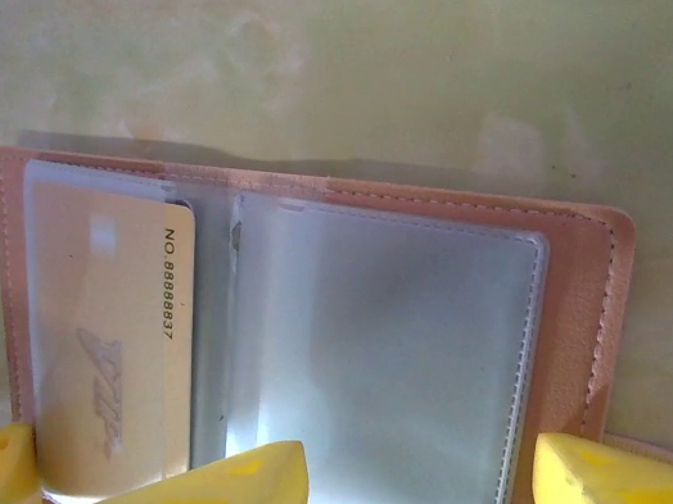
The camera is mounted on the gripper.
[request] Would turning the camera to the right make the yellow-orange card seen at (x=112, y=267) drift toward the edge of the frame? Answer in JSON.
[reply] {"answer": "yes"}
[request] If a right-to-left scan line sweeps across the photo, does it pass the gripper before or after the yellow-orange card seen at (x=112, y=267)? Answer in JSON.
[reply] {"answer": "before"}
